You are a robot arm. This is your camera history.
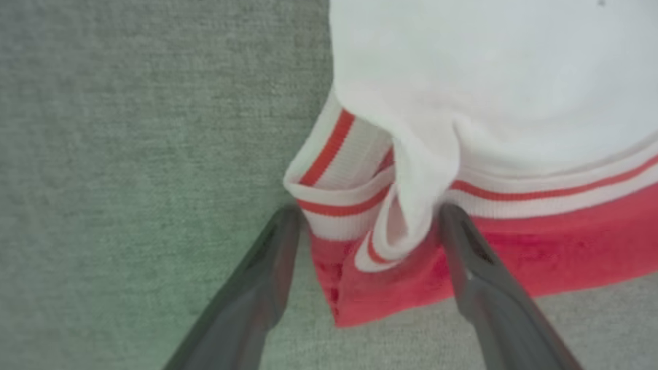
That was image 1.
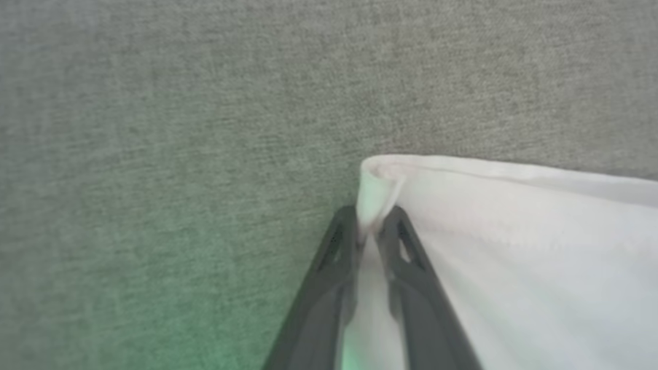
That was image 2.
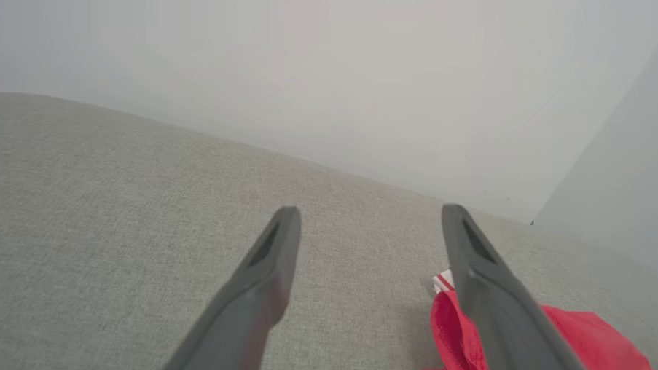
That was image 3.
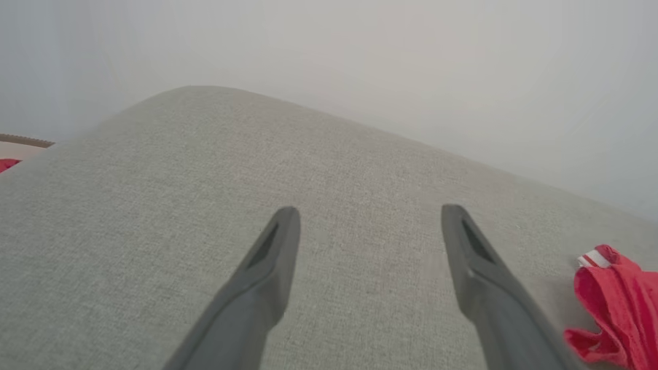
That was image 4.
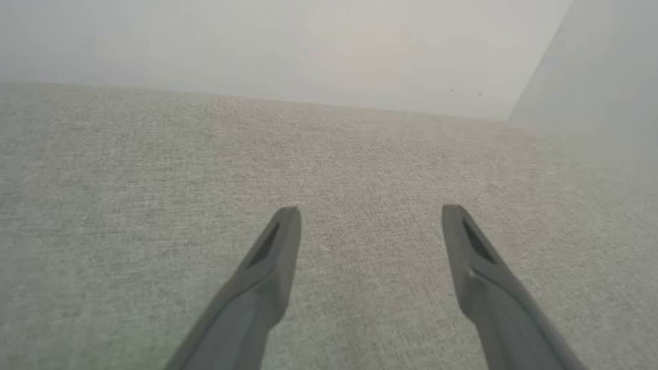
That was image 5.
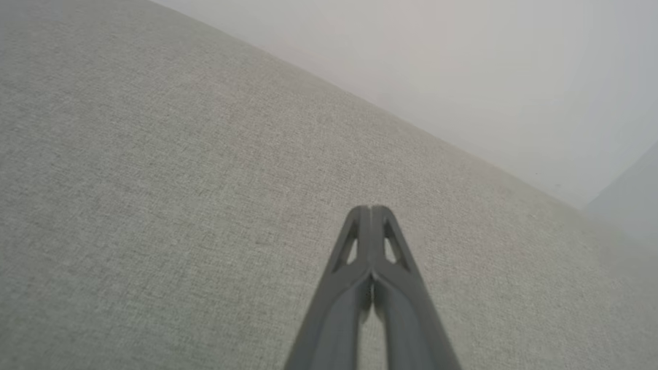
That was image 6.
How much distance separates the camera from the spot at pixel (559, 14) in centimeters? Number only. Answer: 52.2
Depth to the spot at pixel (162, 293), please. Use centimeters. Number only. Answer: 18.9
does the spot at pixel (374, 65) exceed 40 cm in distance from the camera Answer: yep
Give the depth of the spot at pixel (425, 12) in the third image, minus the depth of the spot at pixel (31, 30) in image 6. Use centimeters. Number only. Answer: 24.9
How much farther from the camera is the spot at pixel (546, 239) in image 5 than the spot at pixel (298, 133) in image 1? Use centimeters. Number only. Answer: 9.7
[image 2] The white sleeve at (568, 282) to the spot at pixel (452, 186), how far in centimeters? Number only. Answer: 4.6
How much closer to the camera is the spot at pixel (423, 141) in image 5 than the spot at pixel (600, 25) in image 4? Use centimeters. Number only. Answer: 26.1
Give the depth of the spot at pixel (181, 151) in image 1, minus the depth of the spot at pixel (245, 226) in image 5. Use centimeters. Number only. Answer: -7.6
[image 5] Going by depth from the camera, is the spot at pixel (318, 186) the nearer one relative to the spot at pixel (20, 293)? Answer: nope
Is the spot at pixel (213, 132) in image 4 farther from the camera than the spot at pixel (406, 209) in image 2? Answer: yep
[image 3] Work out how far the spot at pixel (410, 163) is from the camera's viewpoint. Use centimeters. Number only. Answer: 69.9
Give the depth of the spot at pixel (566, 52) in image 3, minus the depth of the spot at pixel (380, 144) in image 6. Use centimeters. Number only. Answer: 25.1
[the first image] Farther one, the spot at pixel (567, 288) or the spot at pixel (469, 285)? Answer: spot at pixel (567, 288)
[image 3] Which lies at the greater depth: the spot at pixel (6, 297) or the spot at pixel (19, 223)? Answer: spot at pixel (19, 223)
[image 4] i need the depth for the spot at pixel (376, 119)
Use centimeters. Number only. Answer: 67.2
